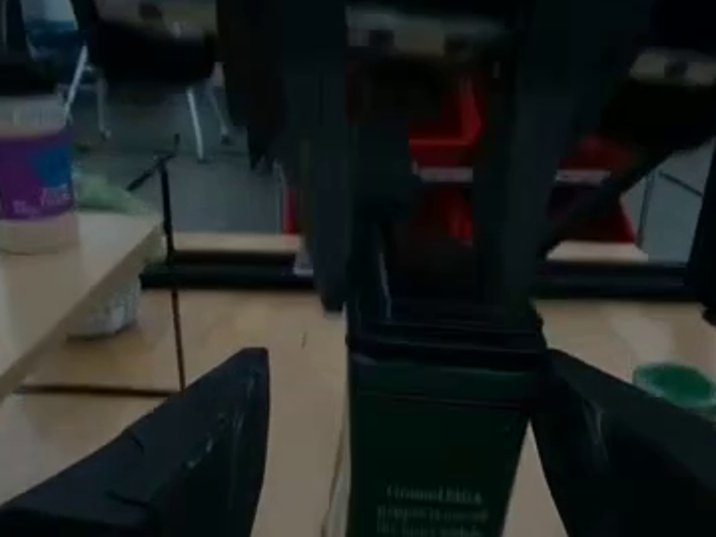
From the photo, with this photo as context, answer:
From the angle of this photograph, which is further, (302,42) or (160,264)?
(160,264)

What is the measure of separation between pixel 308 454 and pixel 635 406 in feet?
1.221

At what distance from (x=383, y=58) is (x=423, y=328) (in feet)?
0.328

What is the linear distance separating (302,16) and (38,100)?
10.48 inches

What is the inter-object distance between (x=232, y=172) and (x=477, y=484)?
3.842 meters

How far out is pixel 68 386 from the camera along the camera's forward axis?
1.640ft

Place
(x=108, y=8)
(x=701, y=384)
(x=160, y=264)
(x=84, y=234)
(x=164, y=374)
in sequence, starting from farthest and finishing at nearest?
1. (x=160, y=264)
2. (x=164, y=374)
3. (x=84, y=234)
4. (x=701, y=384)
5. (x=108, y=8)

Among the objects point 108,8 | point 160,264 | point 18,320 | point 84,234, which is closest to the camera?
point 108,8

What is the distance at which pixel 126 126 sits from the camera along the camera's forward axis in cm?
474.7

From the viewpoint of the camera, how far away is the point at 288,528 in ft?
1.214

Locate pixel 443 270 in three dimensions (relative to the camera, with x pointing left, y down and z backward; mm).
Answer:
(-16, 0, -118)

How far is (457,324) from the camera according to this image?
0.101 m

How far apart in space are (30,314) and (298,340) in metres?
0.304

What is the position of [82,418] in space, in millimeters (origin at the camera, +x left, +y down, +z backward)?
(199, 108, -462)

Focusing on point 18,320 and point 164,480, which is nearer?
point 164,480

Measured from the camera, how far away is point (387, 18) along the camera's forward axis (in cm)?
16.1

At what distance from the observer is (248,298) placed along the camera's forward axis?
66.0 centimetres

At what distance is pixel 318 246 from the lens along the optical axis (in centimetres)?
12.5

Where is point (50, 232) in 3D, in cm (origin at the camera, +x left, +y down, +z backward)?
(17.8, -2.1, -37.0)

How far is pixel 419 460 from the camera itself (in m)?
0.099

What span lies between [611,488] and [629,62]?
10.6 centimetres

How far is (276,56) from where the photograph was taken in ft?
0.453

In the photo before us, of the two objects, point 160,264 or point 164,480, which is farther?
point 160,264
